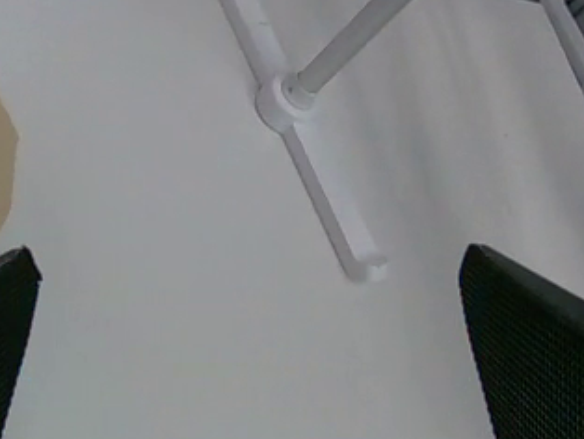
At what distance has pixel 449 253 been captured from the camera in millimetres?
711

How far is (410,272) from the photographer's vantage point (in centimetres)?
67.7

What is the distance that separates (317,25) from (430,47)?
0.15 meters

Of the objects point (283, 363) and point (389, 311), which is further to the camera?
point (389, 311)

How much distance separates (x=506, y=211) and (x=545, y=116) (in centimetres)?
18.5

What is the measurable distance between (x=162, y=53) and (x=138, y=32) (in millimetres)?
28

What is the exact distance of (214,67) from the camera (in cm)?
67.1

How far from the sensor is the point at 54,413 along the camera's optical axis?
47.2 cm

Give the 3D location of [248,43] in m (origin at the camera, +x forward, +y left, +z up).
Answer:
(0.696, 0.043, 0.171)

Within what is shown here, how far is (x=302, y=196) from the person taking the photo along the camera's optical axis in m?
0.65

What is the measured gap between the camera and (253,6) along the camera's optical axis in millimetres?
708

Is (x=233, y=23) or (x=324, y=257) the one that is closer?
(x=324, y=257)

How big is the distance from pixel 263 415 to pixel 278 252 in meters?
0.14

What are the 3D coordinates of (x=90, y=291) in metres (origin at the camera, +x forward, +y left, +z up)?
(0.519, 0.145, -0.051)

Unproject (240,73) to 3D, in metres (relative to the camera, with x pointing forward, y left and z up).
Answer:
(0.683, 0.049, 0.139)

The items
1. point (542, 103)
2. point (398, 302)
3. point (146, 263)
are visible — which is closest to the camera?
point (146, 263)

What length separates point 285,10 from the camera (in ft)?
2.47

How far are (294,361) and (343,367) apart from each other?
0.04 meters

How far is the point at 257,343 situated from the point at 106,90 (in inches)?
9.60

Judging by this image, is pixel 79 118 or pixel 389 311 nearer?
pixel 79 118

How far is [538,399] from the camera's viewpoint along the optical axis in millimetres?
114

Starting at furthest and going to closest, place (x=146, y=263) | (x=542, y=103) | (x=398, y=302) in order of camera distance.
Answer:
1. (x=542, y=103)
2. (x=398, y=302)
3. (x=146, y=263)

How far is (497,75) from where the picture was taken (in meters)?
0.89
